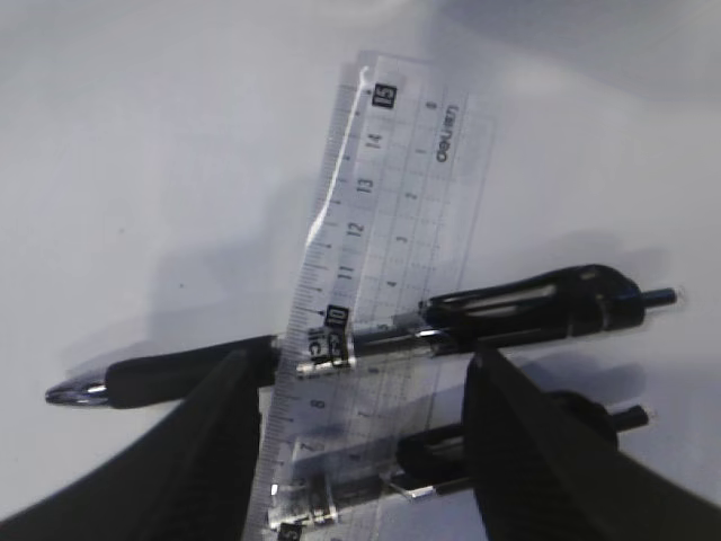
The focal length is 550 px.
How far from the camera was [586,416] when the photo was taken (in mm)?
128

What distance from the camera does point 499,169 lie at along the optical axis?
13.5 centimetres

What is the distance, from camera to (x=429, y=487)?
0.128m

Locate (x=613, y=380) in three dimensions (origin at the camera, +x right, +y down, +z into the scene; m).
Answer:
(0.061, 0.032, 0.136)

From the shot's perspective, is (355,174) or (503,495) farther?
(355,174)

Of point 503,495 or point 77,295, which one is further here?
point 77,295

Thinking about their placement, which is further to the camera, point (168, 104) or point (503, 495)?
point (168, 104)

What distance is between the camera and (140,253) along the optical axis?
5.40 inches

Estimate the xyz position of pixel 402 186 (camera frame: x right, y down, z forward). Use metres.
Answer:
(0.010, -0.016, 0.136)

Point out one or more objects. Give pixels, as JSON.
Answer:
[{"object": "clear ruler", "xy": [379, 260]}]

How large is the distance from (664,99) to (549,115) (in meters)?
0.027

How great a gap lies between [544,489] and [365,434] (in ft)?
0.209

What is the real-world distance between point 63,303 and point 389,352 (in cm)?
8.1

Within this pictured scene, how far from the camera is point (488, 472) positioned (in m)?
0.102

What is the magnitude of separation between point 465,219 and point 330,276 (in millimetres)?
36

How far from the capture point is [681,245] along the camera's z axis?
135 millimetres

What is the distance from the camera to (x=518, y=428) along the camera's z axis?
0.086 m

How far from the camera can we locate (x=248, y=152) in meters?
0.136
